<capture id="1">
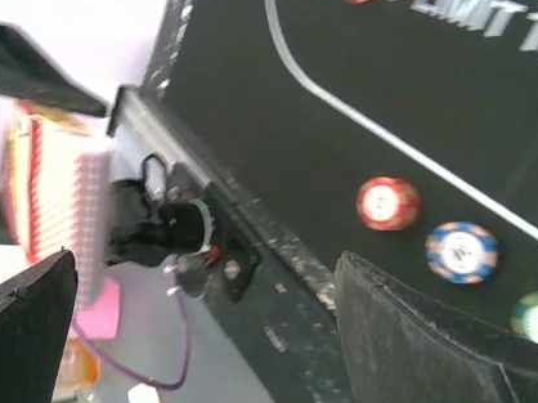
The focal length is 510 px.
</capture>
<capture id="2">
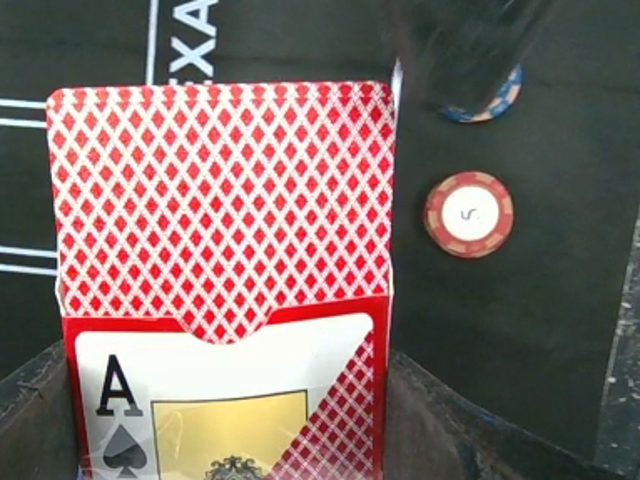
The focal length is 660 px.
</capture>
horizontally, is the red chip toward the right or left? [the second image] Right.
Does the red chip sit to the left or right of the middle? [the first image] Right.
